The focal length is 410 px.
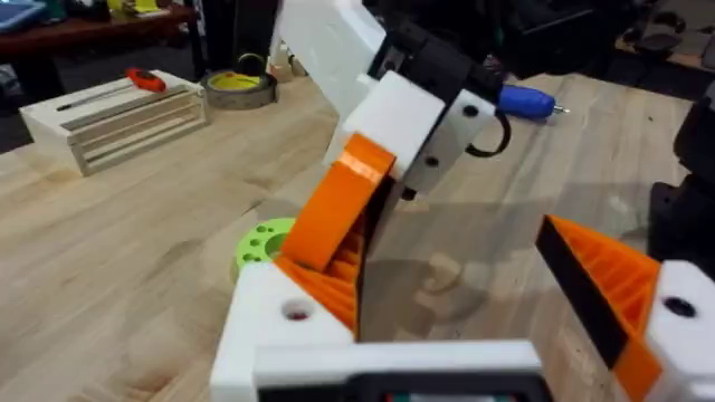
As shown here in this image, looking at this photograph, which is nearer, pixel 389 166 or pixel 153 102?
pixel 389 166

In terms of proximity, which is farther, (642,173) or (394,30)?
(642,173)

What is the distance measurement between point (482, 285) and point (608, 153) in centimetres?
36.2

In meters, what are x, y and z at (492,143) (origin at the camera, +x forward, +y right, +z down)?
(0.595, 0.202, -0.090)

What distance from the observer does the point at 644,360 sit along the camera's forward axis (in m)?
0.106

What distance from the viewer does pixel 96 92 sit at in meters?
0.524

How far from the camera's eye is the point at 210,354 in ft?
1.002

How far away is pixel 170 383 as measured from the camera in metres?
0.286

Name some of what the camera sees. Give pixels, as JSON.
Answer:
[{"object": "green ring disc", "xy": [263, 241]}]

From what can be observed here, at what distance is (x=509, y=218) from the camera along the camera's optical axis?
1.506 ft

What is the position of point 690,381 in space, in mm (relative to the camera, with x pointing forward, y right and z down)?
(95, 79, 41)

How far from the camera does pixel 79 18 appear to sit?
129.8 cm

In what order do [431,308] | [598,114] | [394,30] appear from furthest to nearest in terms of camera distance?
[598,114] → [431,308] → [394,30]

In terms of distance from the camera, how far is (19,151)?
50.6cm

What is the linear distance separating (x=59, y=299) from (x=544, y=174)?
21.54 inches

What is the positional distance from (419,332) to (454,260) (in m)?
0.095

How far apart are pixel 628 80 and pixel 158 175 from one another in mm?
1515

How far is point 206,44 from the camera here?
101.95 inches
